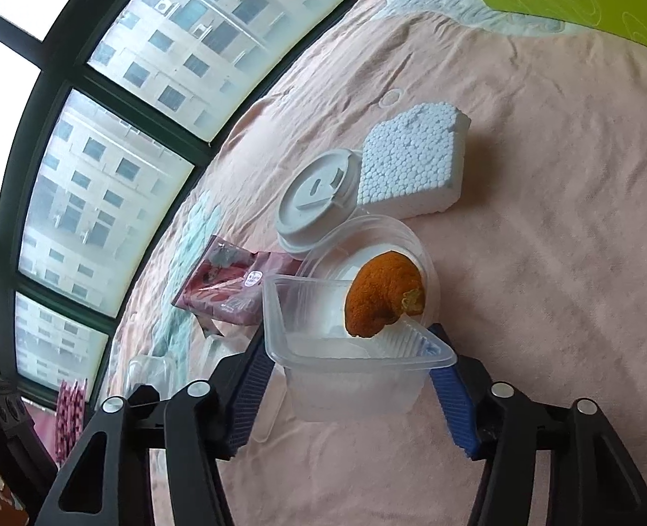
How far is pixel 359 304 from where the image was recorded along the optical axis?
12.4cm

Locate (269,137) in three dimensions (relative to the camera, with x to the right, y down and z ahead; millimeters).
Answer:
(-78, -174, 403)

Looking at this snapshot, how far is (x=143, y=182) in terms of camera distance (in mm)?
624

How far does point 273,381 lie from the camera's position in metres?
0.194

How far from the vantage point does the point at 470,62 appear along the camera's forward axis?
17.5 centimetres

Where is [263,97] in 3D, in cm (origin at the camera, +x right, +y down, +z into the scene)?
(-11.8, -30.8, 51.2)

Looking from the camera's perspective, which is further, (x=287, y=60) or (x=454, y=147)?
(x=287, y=60)

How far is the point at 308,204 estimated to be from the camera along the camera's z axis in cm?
20.7

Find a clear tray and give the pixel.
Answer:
[353, 370]

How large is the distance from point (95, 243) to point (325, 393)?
32.84 inches

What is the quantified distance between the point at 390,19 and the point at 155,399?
49.0 cm

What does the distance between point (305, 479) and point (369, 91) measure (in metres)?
0.311

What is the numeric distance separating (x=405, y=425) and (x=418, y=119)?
15.7 centimetres

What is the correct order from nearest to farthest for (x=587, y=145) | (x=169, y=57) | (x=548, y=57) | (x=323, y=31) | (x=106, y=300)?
(x=587, y=145) < (x=548, y=57) < (x=169, y=57) < (x=323, y=31) < (x=106, y=300)

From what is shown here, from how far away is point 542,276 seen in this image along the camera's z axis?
0.100m

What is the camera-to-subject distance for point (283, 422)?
0.172m

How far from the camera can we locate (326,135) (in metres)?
0.280

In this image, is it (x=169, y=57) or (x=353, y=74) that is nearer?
(x=353, y=74)
